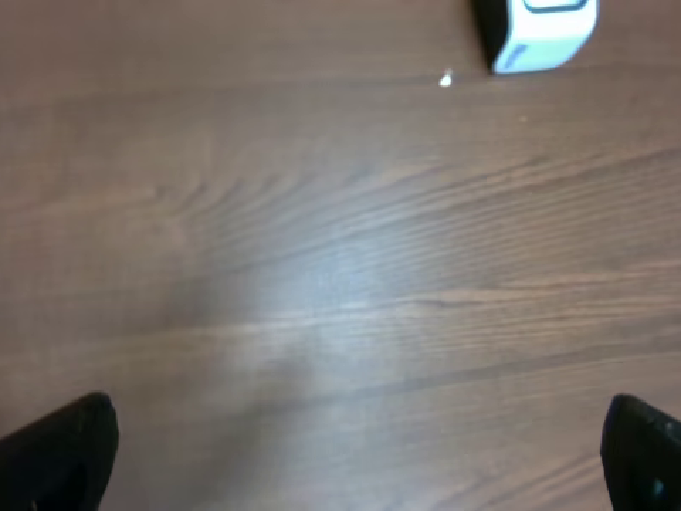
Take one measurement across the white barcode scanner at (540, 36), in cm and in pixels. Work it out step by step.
True size ≈ 9.6 cm
Opposite edges: (483, 36), (588, 36)
Apparent size = 588 − 483 = 105 px
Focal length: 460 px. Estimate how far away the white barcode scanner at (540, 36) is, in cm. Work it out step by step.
Depth = focal length × true size ÷ apparent size = 460 × 9.6 ÷ 105 = 42.1 cm
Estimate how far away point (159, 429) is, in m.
0.36
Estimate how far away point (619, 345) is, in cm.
44.3
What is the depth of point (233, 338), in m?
0.38
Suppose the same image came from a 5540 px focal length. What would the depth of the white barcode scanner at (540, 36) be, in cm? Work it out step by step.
Depth = focal length × true size ÷ apparent size = 5540 × 9.6 ÷ 105 = 506.5 cm
